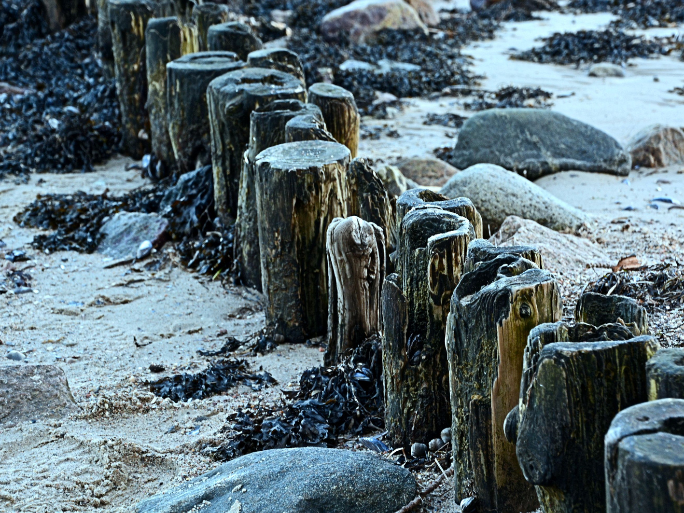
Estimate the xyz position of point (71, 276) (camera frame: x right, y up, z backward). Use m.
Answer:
(-2.16, -0.16, -5.82)

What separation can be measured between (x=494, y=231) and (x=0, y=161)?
5887 mm

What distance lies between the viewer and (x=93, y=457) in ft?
11.2

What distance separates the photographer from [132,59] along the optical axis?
25.7ft

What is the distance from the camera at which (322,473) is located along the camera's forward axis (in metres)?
2.73

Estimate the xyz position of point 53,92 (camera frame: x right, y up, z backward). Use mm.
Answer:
(-4027, 2294, -10213)

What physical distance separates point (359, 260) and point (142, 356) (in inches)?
63.2

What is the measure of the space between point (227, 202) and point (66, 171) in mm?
3269

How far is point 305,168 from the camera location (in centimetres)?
427

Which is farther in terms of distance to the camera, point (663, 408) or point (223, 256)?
point (223, 256)

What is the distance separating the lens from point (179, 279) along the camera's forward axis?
565 cm

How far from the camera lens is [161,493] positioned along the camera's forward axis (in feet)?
9.61

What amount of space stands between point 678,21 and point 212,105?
41.0 feet

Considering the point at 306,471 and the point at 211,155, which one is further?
the point at 211,155

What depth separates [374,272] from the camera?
3.97m

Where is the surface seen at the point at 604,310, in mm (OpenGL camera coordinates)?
(833, -170, -2283)

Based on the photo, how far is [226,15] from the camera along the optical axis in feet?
28.1

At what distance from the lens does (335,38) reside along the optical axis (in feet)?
45.2

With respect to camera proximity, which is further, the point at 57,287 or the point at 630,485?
the point at 57,287

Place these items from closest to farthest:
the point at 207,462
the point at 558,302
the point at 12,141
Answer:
the point at 558,302
the point at 207,462
the point at 12,141

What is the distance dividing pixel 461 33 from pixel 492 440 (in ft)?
45.0

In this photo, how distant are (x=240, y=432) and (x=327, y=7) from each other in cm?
1372

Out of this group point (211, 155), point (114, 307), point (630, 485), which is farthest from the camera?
point (211, 155)
